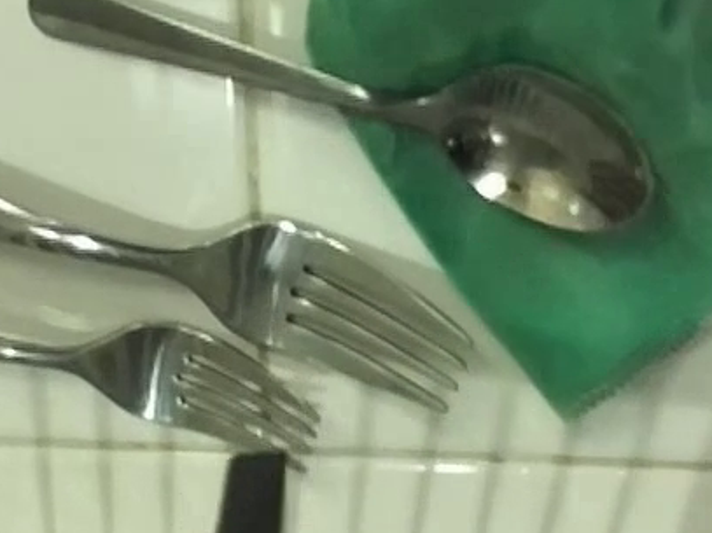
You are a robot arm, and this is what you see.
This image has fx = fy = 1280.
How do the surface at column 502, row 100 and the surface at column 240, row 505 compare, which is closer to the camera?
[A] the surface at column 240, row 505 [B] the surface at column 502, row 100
A
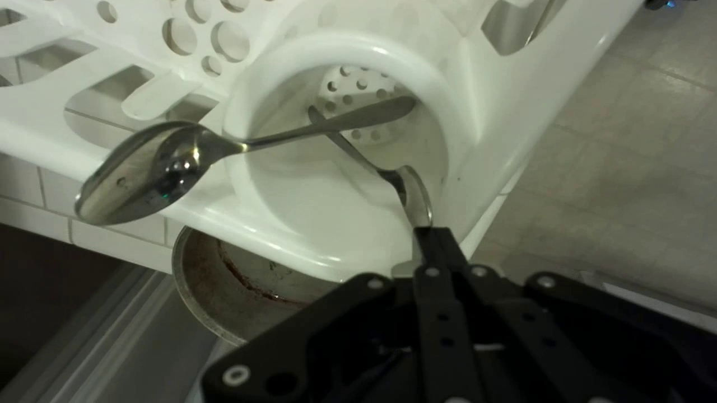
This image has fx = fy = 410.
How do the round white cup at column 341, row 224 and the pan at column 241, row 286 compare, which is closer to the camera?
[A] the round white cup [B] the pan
A
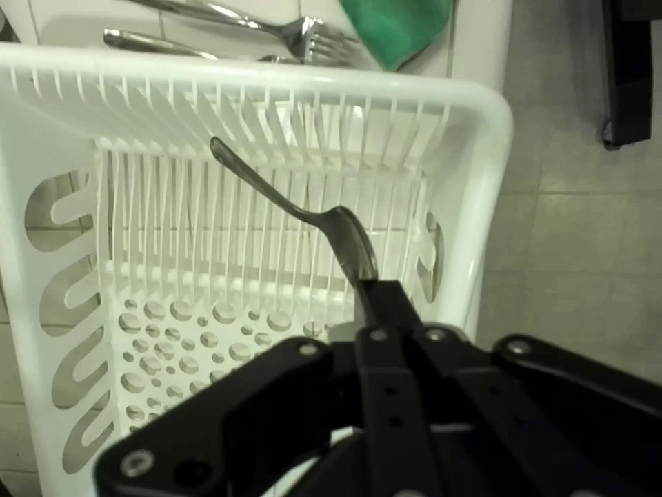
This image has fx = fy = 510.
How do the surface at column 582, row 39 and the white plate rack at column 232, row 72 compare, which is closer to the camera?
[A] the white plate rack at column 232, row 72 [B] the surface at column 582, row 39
A
